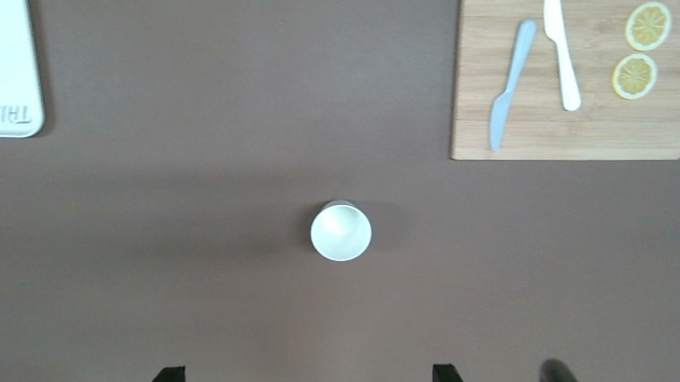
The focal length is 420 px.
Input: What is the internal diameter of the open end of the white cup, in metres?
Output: 0.068 m
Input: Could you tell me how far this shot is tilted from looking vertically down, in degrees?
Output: 11 deg
